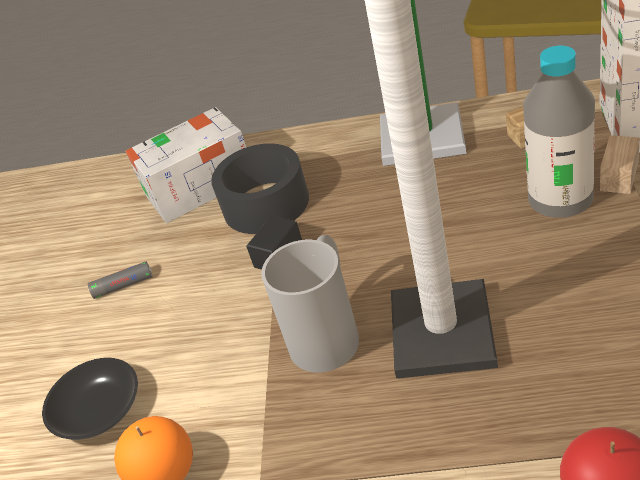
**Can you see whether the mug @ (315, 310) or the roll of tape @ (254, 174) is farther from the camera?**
The roll of tape.

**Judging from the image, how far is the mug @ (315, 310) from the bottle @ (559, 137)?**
Roughly 0.277 metres.

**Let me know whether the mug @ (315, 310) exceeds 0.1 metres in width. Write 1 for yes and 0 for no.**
0

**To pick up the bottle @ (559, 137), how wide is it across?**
Roughly 0.062 metres.

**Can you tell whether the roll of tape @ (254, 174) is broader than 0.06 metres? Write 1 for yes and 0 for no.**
1

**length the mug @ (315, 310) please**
Roughly 0.118 metres.

